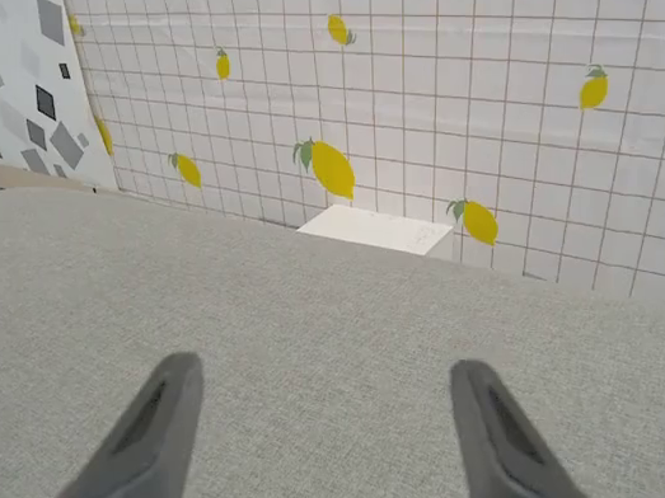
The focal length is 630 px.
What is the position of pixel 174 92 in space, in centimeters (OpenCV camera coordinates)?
(-26.9, -26.5, 109.2)

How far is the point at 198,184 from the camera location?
3.811ft

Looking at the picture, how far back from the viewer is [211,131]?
3.562ft

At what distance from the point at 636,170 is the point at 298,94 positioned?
472 millimetres

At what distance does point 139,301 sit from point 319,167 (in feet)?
2.110

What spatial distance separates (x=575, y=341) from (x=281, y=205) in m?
0.789

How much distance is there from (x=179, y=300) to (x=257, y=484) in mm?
163

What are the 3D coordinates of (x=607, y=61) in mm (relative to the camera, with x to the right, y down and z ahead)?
(296, -201, 716)

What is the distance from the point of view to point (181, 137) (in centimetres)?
112.9

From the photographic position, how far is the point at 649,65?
69.5cm

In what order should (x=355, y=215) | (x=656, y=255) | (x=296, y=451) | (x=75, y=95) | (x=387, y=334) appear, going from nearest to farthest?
(x=296, y=451) → (x=387, y=334) → (x=656, y=255) → (x=355, y=215) → (x=75, y=95)

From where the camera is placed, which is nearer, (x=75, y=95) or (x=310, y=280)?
(x=310, y=280)

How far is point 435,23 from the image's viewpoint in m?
0.804

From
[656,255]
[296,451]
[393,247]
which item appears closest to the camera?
[296,451]

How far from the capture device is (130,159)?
1235 mm

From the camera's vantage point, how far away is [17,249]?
0.470 m

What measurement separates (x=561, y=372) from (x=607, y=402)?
0.085 ft

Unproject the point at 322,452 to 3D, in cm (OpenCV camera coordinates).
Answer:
(-0.4, 8.6, 25.8)

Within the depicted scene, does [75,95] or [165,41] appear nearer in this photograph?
[165,41]

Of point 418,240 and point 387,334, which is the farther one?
point 418,240

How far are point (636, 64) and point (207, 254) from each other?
52.6 centimetres

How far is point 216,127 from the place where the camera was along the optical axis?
107.7 centimetres

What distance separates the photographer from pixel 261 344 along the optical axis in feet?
1.086
